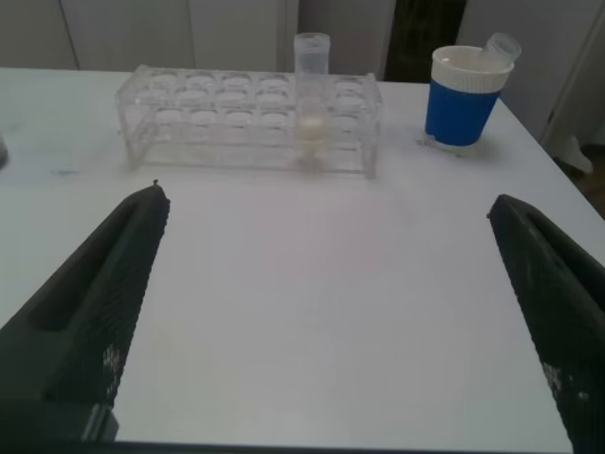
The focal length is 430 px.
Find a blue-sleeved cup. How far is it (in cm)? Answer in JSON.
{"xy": [469, 76], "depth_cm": 39.7}
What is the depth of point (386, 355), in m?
0.264
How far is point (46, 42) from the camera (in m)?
1.311
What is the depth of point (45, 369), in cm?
6.8
